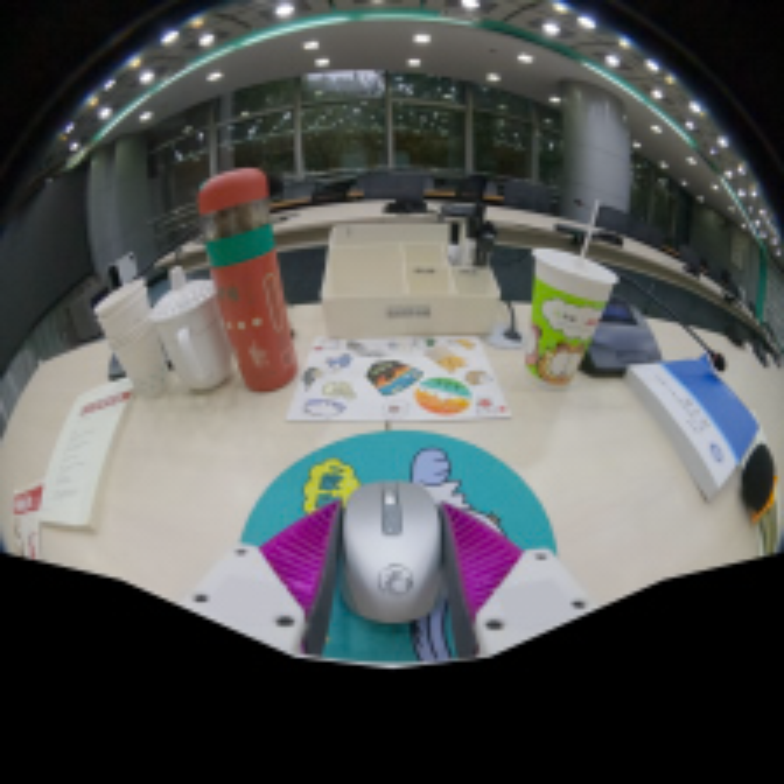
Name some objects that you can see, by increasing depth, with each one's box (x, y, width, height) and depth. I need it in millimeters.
1. red thermos bottle: [200, 168, 98, 224]; 189 mm
2. teal mouse pad: [242, 430, 314, 235]; 226 mm
3. green paper cup: [525, 248, 91, 140]; 227 mm
4. white ceramic mug: [150, 266, 81, 126]; 243 mm
5. white paper cup: [108, 322, 60, 74]; 271 mm
6. sticker sheet: [287, 336, 224, 84]; 323 mm
7. beige desk organizer: [322, 224, 178, 116]; 380 mm

